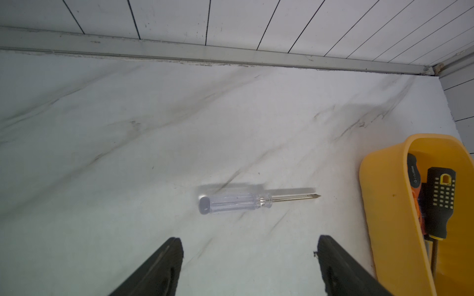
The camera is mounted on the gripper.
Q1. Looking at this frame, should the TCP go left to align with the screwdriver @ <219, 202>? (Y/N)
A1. Y

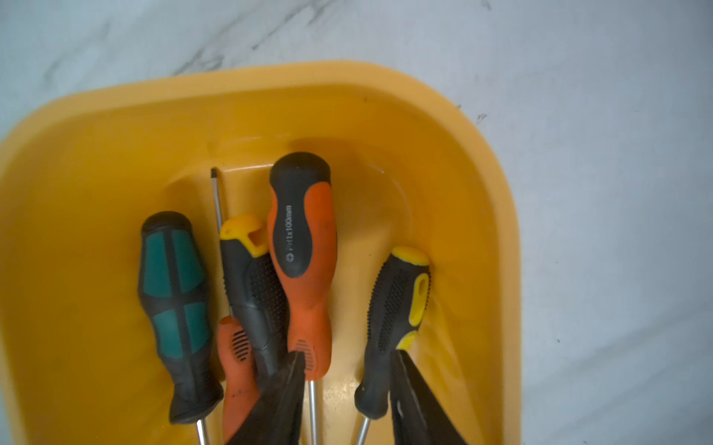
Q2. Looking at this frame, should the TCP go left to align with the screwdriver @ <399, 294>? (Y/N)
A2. N

